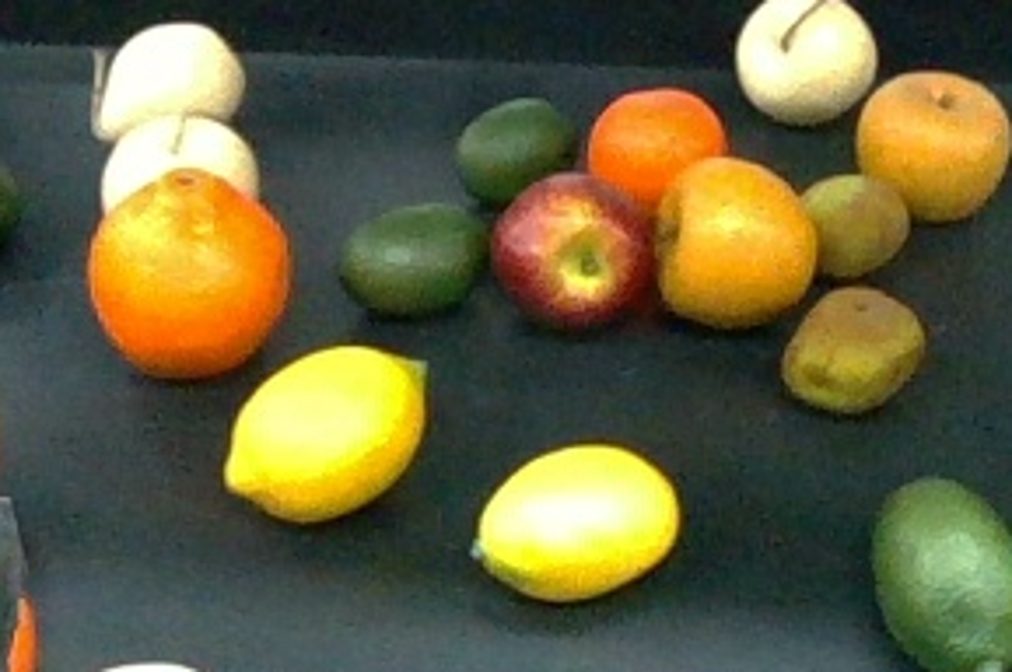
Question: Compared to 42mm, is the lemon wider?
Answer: yes

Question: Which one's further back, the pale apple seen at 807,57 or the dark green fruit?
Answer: the pale apple

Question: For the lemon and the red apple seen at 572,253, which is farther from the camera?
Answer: the red apple

